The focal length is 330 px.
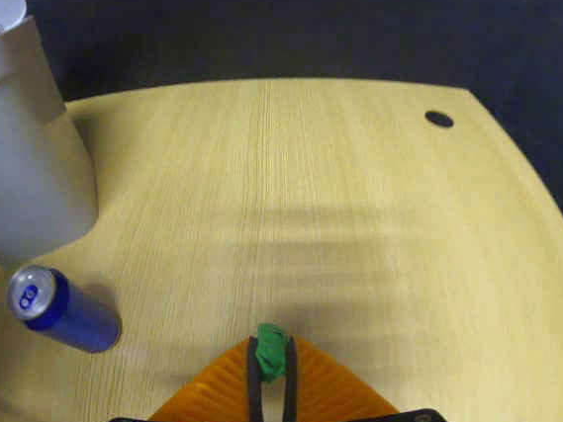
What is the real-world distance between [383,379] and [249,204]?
0.725 ft

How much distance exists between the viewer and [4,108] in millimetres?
162

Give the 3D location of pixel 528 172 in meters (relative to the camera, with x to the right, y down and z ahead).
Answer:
(0.347, -0.059, 0.341)

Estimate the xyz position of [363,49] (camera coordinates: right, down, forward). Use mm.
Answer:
(133, -283, 425)

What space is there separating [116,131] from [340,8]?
38.8 cm

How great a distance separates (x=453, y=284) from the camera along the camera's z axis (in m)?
0.251

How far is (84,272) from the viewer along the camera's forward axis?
0.873 feet

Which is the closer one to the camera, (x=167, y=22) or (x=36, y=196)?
(x=36, y=196)

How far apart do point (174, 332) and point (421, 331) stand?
7.93 inches

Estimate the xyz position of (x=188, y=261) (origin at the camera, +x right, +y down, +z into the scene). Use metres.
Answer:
(-0.084, 0.052, 0.275)

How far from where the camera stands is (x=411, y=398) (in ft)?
0.620

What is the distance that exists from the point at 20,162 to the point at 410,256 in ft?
1.177

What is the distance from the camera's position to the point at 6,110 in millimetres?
165

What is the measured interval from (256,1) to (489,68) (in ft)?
1.341

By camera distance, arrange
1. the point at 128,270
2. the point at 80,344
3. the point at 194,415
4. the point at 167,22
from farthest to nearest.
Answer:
the point at 167,22 > the point at 128,270 > the point at 80,344 > the point at 194,415

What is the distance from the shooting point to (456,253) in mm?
272

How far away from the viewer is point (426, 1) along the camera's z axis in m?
0.325

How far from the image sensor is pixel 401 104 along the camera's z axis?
43.4 cm

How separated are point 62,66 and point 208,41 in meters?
0.280

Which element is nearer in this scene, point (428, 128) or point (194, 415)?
point (194, 415)

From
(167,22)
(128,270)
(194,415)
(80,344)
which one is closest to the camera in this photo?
(194,415)

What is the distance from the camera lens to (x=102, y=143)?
1.309 ft
